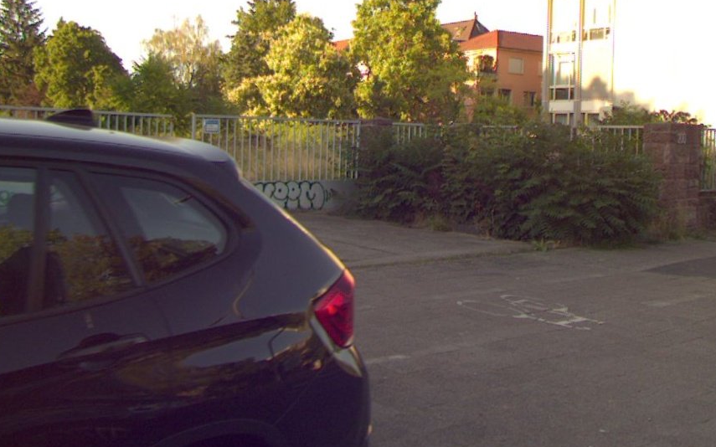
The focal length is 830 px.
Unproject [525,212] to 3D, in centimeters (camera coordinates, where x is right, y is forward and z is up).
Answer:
(245, 1229, 17)

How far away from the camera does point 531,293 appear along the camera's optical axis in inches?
322

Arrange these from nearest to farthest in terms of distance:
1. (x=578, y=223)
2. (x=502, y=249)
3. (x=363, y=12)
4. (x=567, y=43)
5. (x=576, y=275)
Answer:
(x=576, y=275) < (x=502, y=249) < (x=578, y=223) < (x=567, y=43) < (x=363, y=12)

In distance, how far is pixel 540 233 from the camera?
40.1 ft

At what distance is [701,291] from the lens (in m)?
8.70

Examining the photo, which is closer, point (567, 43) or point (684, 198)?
point (684, 198)

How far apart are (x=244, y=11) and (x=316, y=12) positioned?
8.39m

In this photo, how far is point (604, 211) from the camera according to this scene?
11737 millimetres

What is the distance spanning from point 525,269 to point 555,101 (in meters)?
47.5

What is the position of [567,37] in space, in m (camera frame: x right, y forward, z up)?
(13.82, 54.65, 11.88)

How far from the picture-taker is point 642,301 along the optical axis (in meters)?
8.09

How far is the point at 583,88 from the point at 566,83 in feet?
10.9

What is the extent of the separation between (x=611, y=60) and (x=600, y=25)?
6.90m

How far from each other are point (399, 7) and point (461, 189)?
162ft

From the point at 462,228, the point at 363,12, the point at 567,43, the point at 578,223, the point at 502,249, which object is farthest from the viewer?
the point at 363,12

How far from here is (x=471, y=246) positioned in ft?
35.8

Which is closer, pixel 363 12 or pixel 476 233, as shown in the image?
pixel 476 233

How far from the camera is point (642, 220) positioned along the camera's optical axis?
1299 cm

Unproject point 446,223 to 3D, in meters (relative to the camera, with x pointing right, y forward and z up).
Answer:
(1.41, 13.26, 0.02)

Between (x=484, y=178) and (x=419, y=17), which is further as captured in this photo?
(x=419, y=17)

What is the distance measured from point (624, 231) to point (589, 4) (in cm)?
4444

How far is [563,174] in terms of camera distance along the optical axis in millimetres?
11832

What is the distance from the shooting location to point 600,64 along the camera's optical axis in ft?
172
